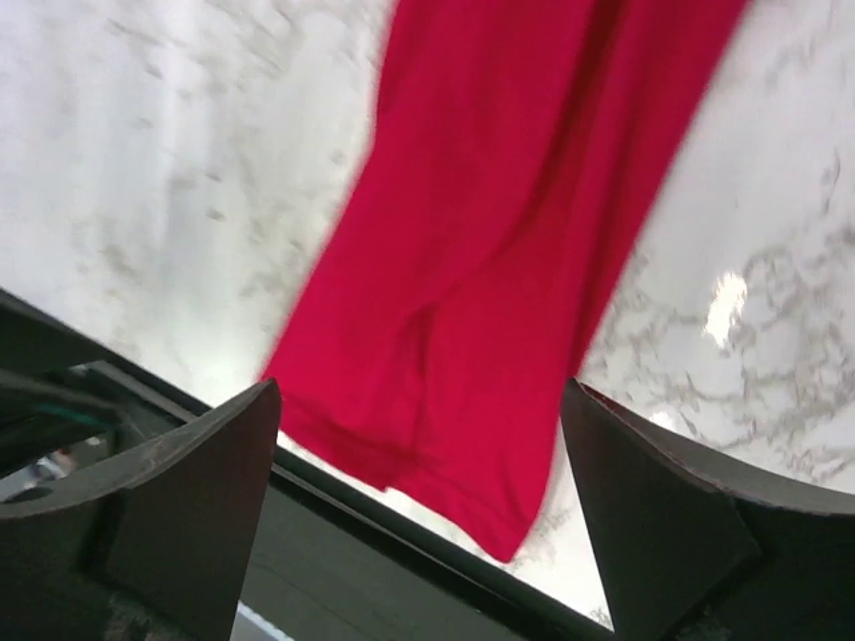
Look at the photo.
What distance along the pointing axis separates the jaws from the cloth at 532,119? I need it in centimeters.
14.8
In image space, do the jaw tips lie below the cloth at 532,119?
yes
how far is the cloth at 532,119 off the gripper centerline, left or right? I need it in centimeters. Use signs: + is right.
5.3
